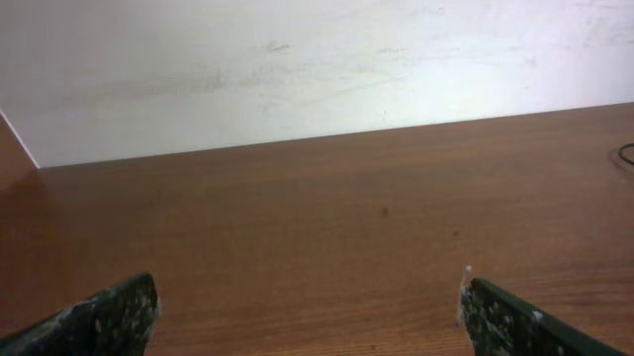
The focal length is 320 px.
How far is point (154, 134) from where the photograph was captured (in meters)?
0.618

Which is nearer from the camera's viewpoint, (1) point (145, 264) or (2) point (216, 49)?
(1) point (145, 264)

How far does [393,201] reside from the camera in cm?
42.2

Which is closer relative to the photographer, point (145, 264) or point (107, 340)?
point (107, 340)

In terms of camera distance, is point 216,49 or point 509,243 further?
point 216,49

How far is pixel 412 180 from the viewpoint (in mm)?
460

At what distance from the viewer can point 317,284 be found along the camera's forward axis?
31.6cm

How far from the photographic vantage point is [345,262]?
0.337m

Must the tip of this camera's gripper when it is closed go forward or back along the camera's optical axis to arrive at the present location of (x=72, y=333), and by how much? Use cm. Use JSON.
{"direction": "back", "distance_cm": 3.3}

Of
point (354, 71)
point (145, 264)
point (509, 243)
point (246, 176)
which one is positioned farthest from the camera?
point (354, 71)

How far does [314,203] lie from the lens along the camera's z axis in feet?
1.434

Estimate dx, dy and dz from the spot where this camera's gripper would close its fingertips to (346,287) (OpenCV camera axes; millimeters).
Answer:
(28, 71, 215)

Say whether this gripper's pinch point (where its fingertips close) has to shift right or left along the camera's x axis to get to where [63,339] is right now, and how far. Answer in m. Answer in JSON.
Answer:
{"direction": "left", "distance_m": 0.047}

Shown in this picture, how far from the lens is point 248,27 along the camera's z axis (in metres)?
0.531

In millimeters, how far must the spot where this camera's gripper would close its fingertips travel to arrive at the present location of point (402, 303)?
220

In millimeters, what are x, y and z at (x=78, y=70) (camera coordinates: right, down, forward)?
(-417, -188, 554)

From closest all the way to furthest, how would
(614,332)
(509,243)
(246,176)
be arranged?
(614,332) < (509,243) < (246,176)

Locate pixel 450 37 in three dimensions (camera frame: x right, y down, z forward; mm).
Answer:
(227, -243, 548)

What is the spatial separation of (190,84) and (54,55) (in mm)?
225

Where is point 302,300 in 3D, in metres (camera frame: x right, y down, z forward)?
(-0.014, 0.114, 0.301)

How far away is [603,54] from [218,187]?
2.335 ft

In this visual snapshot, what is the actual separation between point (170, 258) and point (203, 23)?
1.252 feet

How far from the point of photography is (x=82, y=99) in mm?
580

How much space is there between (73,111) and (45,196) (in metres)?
0.163

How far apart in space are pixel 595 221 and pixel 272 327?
361 mm

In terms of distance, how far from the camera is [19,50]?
53.6cm
